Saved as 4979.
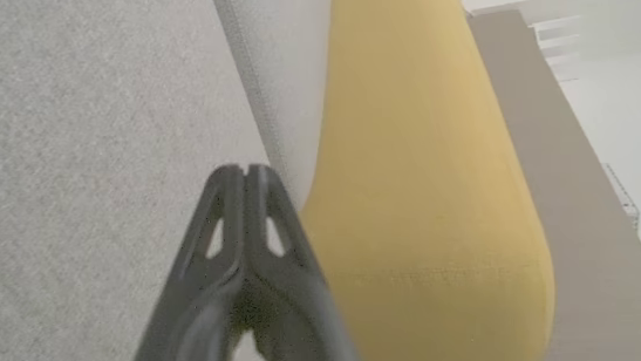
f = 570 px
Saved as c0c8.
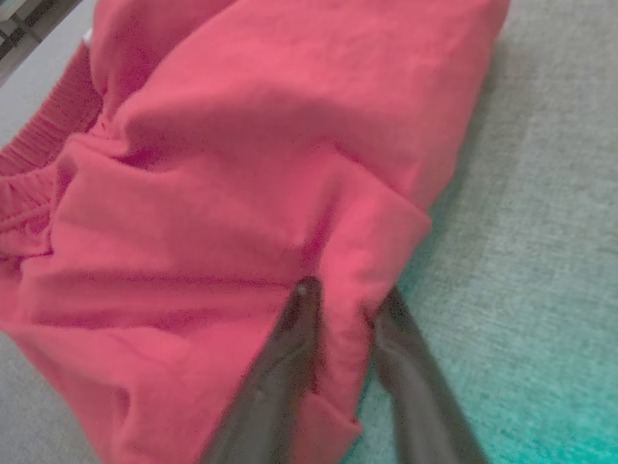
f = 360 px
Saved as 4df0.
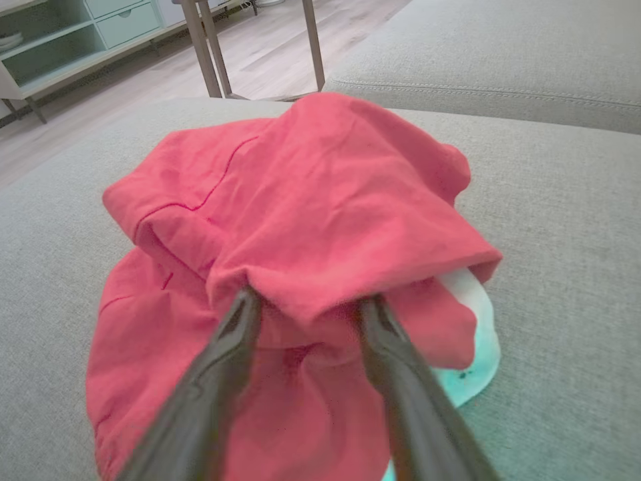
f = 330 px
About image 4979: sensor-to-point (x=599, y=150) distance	1764 millimeters.
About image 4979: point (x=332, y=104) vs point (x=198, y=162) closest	Point (x=198, y=162).
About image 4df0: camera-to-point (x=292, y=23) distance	2429 millimeters.
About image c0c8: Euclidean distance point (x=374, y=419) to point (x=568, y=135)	90 millimeters.
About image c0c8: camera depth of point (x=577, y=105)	93 millimeters.
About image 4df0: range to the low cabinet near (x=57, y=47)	1785 millimeters.
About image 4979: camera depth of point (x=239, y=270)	79 millimeters.
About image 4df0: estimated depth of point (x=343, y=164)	119 millimeters.
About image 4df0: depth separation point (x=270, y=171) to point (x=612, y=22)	406 millimeters.
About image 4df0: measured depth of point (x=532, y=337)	151 millimeters.
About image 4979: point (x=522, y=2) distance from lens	1978 millimeters.
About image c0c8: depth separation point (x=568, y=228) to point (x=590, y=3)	27 millimeters.
